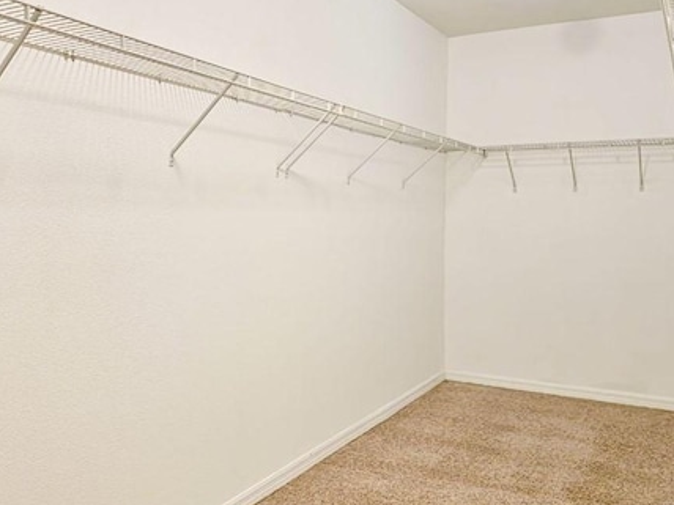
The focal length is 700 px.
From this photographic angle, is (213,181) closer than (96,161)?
No

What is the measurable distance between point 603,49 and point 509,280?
1560 millimetres

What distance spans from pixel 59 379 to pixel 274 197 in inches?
49.1

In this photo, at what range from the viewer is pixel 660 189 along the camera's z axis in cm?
429

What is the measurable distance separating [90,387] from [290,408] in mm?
1192

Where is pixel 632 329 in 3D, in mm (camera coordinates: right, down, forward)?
(1807, 472, 4381)

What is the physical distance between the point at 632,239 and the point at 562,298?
0.55 metres

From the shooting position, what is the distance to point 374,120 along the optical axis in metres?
3.24

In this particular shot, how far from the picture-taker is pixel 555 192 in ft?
15.0

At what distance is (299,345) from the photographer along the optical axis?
3090mm

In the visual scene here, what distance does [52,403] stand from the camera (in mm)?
1889

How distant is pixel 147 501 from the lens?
2.24 metres

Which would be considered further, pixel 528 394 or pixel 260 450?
pixel 528 394

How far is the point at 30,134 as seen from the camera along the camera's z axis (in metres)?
1.80

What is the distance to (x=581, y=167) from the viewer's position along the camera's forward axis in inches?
177

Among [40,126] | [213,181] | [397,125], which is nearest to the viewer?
[40,126]

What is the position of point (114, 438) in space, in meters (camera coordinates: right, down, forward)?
(-0.68, 0.57, 2.10)

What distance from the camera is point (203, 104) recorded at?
8.05 feet

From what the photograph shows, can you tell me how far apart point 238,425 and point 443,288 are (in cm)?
243

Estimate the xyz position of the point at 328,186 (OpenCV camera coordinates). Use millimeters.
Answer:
(-43, -315, 3296)

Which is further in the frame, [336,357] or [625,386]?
[625,386]

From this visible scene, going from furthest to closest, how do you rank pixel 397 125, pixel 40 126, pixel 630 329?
1. pixel 630 329
2. pixel 397 125
3. pixel 40 126

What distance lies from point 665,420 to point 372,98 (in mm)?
2449
